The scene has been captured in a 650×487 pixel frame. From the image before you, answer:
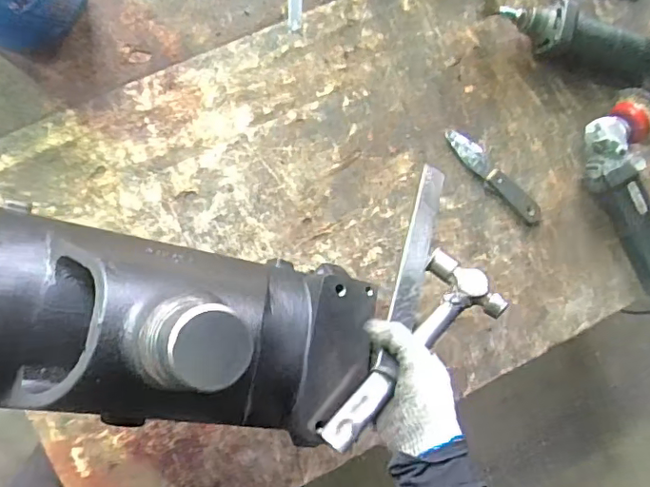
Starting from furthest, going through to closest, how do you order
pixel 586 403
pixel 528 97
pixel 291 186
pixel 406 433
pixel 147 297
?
pixel 586 403 → pixel 528 97 → pixel 291 186 → pixel 406 433 → pixel 147 297

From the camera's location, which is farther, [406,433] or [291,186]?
[291,186]

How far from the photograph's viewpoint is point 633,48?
0.807 meters

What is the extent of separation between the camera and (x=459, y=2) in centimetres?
78.5

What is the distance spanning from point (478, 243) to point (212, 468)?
481 mm

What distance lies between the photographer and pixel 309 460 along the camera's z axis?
742 mm

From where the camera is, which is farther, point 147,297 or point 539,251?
point 539,251

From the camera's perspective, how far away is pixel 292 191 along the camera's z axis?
2.416ft

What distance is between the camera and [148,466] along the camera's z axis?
0.712 m

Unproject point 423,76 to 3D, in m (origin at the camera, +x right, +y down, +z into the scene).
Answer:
(0.140, -0.239, 0.770)

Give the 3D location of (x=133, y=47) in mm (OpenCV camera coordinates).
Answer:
(-242, -249, 683)

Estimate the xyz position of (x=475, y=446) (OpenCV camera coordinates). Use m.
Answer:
(0.414, 0.558, 1.505)

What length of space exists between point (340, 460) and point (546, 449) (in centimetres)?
87.6

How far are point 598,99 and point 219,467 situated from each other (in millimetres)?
771

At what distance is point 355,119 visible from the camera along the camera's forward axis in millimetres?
748

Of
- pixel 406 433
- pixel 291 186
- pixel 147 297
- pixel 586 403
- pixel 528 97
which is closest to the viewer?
pixel 147 297

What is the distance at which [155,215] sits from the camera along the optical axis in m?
0.703

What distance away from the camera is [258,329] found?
40.4 cm

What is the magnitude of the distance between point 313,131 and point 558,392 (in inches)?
43.02

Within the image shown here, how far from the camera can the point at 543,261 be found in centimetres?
81.7

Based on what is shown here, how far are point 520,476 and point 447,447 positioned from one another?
1.083m

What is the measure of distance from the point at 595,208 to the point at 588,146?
9.3 centimetres

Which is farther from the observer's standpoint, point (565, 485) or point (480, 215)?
point (565, 485)
